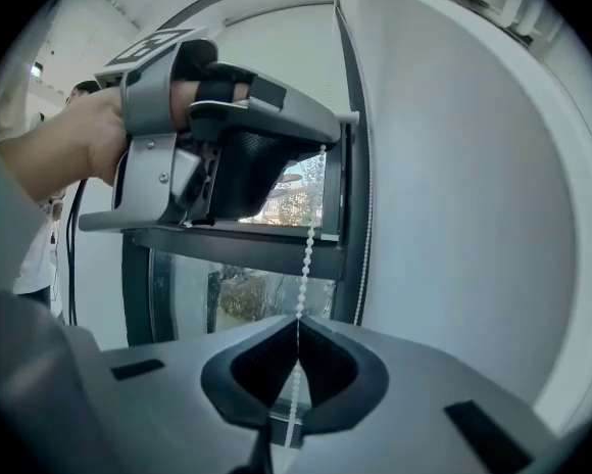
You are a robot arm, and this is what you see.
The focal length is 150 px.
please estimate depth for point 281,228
~29.5cm
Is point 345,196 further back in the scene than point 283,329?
yes
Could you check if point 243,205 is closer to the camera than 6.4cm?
no
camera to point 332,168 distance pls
~27.9cm
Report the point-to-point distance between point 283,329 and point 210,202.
~11.1cm
